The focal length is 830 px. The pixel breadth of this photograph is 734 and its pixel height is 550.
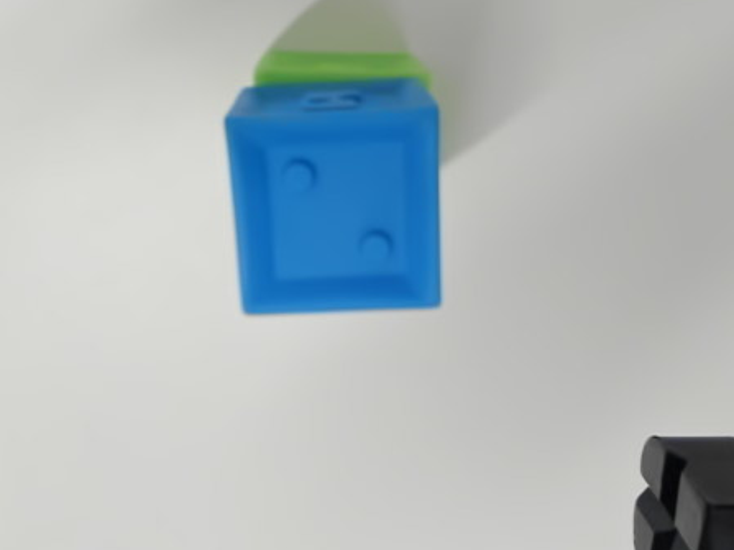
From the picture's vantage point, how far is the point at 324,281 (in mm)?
221

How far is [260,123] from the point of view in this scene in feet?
0.67

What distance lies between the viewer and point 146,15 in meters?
0.29

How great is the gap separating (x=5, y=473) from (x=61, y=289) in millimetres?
92

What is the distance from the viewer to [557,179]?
0.32 m

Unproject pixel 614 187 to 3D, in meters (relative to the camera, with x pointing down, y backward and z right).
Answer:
(-0.033, -0.322, 0.094)

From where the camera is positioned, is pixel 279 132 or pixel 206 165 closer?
pixel 279 132

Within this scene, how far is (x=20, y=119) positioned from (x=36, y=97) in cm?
1.1

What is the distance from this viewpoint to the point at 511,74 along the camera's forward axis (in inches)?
12.01

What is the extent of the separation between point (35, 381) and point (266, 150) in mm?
195

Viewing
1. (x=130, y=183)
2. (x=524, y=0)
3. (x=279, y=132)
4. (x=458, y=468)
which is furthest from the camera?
(x=458, y=468)

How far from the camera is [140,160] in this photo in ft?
1.02

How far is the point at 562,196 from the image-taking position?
32.3 cm

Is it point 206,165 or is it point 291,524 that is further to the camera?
point 291,524

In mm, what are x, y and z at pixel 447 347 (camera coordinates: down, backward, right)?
(30, -345, 33)

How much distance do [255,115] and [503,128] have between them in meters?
0.13

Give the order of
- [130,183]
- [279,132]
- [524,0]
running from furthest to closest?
[130,183]
[524,0]
[279,132]

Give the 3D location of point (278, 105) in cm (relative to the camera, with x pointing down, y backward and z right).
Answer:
(-4.5, -21.7, -2.3)

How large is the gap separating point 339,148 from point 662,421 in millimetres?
220

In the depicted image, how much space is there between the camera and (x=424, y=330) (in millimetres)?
342

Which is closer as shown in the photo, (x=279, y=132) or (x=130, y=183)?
(x=279, y=132)

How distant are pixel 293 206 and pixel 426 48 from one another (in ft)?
0.38

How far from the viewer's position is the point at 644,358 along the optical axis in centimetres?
34.9
